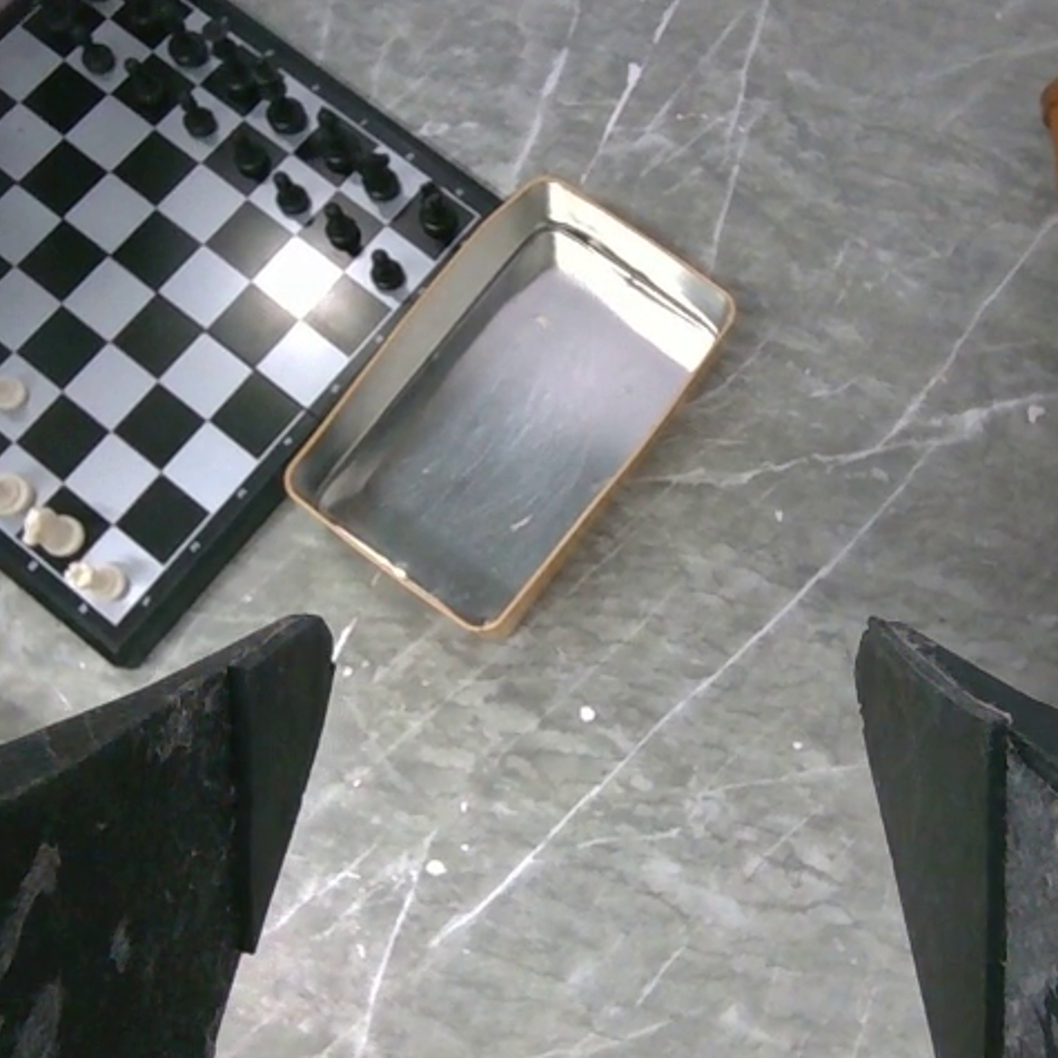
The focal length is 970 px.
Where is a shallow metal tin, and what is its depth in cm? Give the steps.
Position in the image: (475, 446)
Endpoints: (386, 569), (636, 233)
Size in the image = √((636 − 386)² + (569 − 233)²) = 419 px
Real size ≈ 19.7 cm
Distance = focal length × real size / size in the image = 970 × 19.7 / 419 = 45.6 cm
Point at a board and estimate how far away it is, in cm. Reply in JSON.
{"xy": [70, 223], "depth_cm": 46.7}
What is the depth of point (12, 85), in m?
0.48
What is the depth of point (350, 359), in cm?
45.8
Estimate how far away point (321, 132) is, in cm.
47.5
